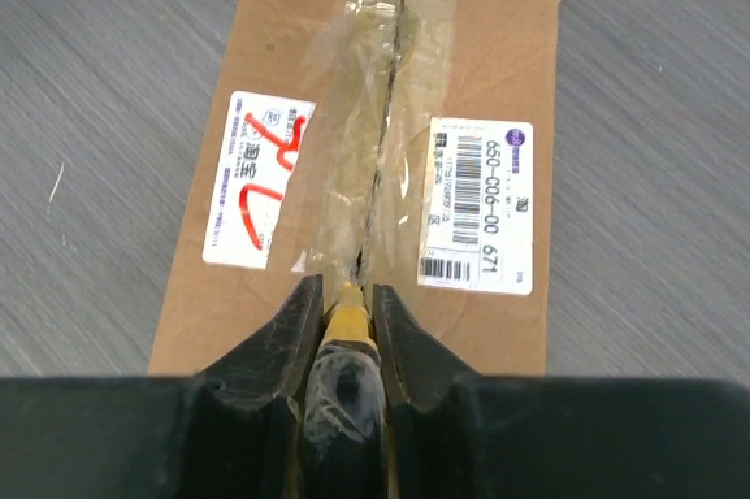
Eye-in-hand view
* **required jaw opening for the white label at (477, 205) (millimeters):** 45
* **the white label at (477, 205) ↔ the red-marked sticker at (258, 179) distance (millimeters):** 90
* **the red-marked sticker at (258, 179) width estimate (millimeters):** 29
* **lens-to-white label at (477, 205) distance (millimeters):** 208
